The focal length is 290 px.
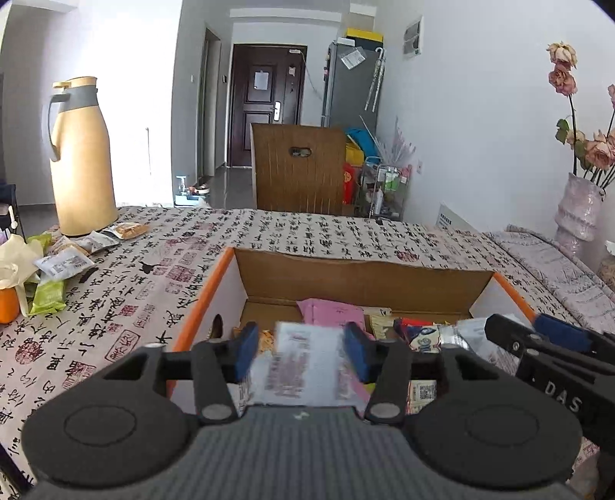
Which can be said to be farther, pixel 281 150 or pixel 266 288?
pixel 281 150

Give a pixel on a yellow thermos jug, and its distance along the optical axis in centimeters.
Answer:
(78, 157), 38.3 centimeters

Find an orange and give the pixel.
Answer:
(7, 303)

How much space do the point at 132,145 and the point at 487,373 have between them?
2952 mm

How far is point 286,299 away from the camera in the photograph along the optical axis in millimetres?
329

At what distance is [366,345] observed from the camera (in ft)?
0.336

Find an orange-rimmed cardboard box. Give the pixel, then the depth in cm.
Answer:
[209,292], 22.7 cm

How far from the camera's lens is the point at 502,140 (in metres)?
0.921

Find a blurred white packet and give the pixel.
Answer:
(303,369)

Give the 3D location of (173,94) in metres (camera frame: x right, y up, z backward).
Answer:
(-1.168, 1.475, -2.108)

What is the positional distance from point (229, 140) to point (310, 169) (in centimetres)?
369.7

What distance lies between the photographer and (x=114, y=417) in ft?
0.156

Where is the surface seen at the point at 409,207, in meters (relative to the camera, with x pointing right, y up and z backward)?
(0.759, 0.355, -1.909)

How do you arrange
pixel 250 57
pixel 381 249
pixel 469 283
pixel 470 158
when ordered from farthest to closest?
pixel 250 57 > pixel 470 158 > pixel 381 249 > pixel 469 283

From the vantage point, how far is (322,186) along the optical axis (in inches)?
44.82

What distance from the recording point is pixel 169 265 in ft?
1.265

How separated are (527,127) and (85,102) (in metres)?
1.331

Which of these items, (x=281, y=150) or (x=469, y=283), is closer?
(x=469, y=283)

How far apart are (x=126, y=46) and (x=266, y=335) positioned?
298.9 centimetres

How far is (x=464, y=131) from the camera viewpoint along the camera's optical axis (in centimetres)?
120.4

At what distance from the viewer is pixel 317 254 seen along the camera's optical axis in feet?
1.498
